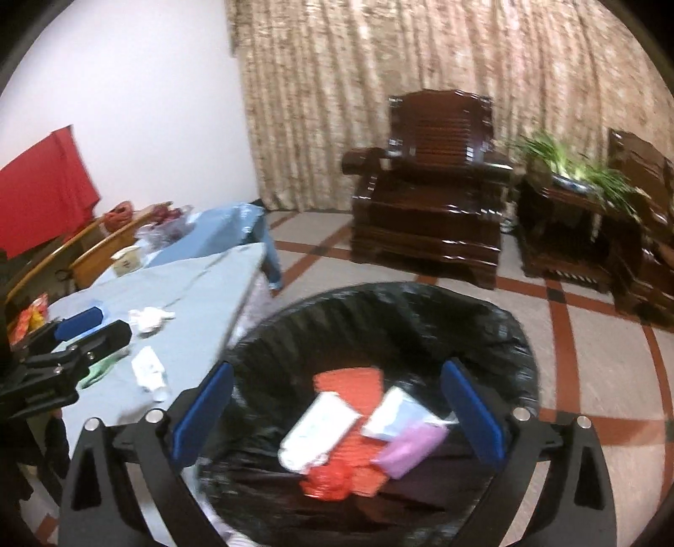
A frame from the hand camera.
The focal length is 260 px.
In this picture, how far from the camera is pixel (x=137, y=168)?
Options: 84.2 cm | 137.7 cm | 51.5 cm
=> 137.7 cm
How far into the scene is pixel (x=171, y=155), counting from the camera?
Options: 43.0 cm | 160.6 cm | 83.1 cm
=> 160.6 cm
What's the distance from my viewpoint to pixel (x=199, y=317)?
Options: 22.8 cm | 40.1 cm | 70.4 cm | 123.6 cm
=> 40.1 cm
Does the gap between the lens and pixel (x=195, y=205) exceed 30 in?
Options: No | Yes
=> Yes
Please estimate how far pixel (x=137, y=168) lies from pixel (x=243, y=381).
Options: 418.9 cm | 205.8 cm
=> 205.8 cm
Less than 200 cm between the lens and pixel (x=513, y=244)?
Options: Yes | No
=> Yes
